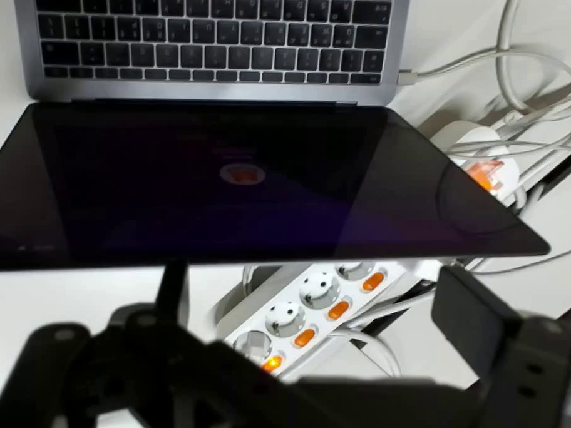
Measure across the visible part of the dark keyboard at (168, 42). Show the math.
Real size: about 27.3 cm
Edges: (41, 42), (386, 42)
Apparent size = 386 - 41 = 345 px
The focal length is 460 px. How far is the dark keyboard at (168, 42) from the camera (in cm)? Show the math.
Distance = focal length * real size / apparent size = 460 * 27.3 / 345 = 36.4 cm
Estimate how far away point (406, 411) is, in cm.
8.8
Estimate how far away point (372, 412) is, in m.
0.09
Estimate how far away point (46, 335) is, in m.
0.10
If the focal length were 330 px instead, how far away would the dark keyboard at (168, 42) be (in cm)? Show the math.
Distance = focal length * real size / apparent size = 330 * 27.3 / 345 = 26.1 cm
